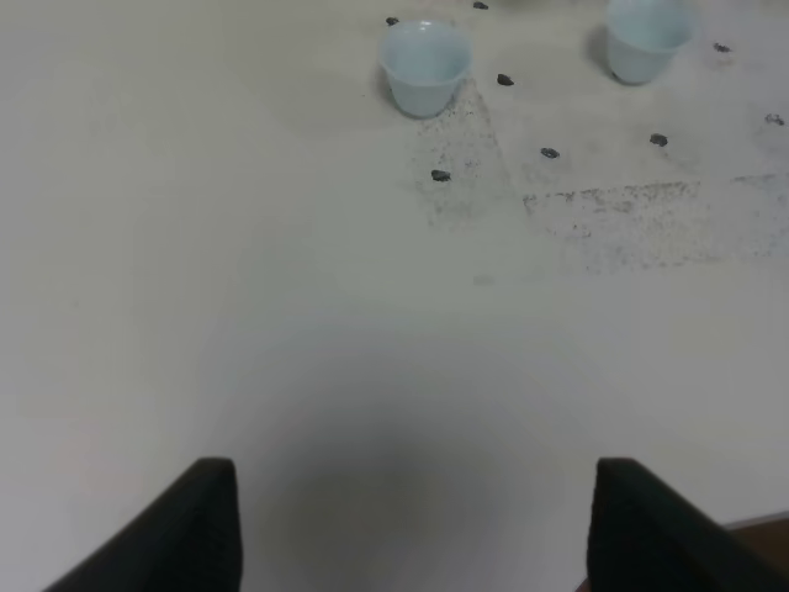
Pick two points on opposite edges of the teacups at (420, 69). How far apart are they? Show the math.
True size ≈ 4.9 cm
Edges: (384, 69), (467, 69)
Size in pixels = 467 - 384 = 83 px
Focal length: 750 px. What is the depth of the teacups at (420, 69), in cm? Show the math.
Distance = focal length * true size / size in pixels = 750 * 4.9 / 83 = 44.3 cm
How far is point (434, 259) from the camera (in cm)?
40.8
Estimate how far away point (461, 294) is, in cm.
39.6
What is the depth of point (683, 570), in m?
0.09
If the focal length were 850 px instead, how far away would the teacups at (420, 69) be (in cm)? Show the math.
Distance = focal length * true size / size in pixels = 850 * 4.9 / 83 = 50.2 cm
